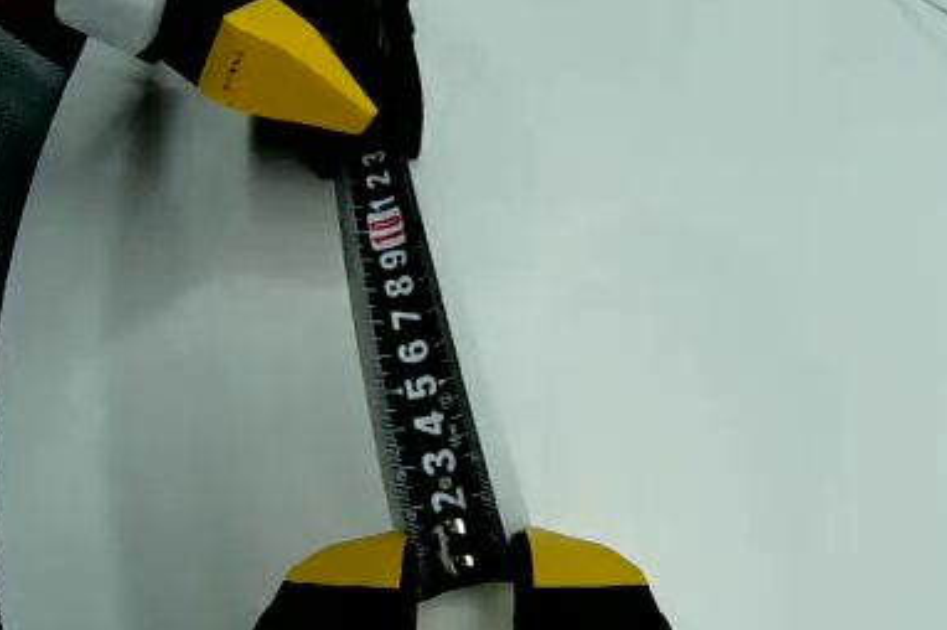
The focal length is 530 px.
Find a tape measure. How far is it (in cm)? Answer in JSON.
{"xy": [430, 447], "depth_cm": 11.4}
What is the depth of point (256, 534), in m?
0.12
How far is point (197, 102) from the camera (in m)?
0.20
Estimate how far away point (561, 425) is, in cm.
13.4
